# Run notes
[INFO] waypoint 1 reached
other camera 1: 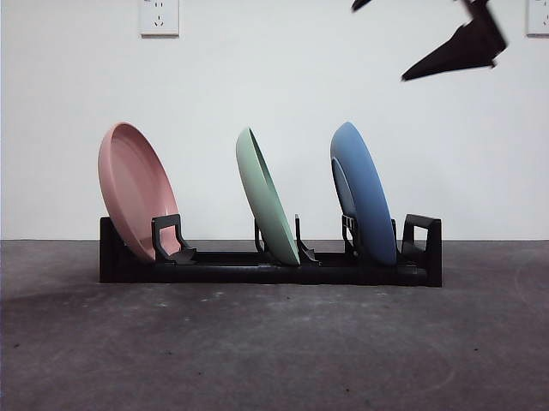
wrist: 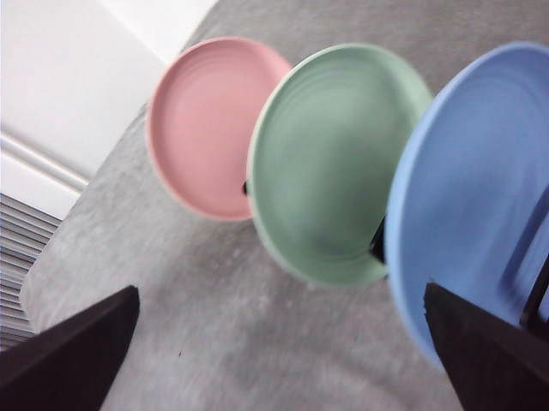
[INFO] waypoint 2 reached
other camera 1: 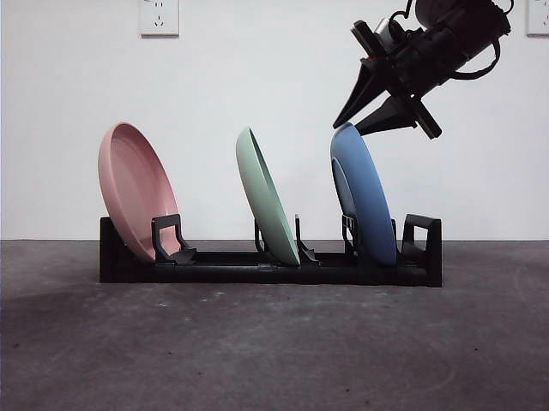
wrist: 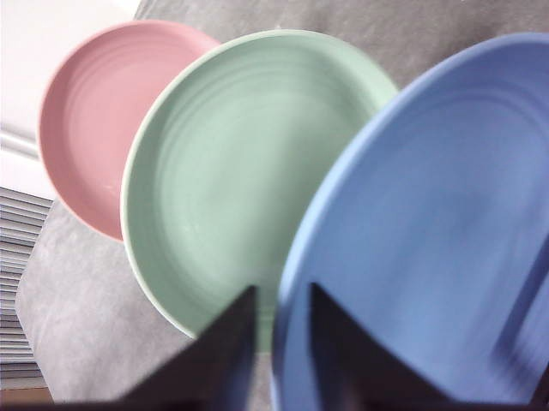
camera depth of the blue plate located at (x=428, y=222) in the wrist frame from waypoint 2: 16 centimeters
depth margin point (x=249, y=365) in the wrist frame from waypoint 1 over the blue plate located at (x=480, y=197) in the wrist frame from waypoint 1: 15 centimeters
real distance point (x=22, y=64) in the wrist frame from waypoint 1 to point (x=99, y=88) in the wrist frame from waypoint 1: 24 centimeters
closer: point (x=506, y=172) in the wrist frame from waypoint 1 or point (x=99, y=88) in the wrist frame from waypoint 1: point (x=506, y=172) in the wrist frame from waypoint 1
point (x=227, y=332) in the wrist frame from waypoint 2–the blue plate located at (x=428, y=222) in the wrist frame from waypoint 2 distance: 10 centimeters
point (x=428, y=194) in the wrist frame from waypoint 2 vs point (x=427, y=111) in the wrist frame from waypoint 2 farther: point (x=428, y=194) in the wrist frame from waypoint 2
